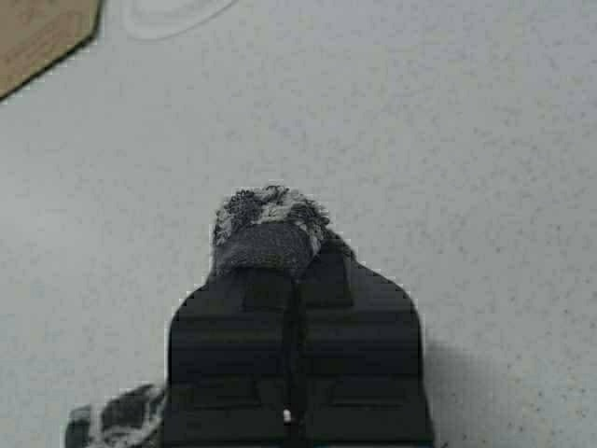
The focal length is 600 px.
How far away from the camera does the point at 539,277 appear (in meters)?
0.238

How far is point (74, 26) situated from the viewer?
62.8cm

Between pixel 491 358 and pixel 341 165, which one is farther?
pixel 341 165

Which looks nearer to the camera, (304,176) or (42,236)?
(304,176)

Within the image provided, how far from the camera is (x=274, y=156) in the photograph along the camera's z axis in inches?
14.20

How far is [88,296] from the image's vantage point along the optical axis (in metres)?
0.371

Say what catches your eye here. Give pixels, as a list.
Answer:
- cloth tuft (269, 229)

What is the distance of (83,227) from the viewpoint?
0.418m

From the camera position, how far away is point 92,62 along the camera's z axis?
1.888 feet

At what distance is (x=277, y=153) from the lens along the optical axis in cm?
36.1

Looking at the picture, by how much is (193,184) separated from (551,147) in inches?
8.62

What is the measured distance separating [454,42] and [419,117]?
2.21 inches

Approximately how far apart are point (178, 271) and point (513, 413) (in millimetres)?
202

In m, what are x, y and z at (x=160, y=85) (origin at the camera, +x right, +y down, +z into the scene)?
(-0.128, -0.102, 0.481)

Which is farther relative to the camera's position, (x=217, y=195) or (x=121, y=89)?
(x=121, y=89)

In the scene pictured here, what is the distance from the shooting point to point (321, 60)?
1.293 feet

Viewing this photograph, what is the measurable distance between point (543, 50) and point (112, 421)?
290mm

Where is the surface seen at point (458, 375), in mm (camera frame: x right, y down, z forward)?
(54, 63, 231)
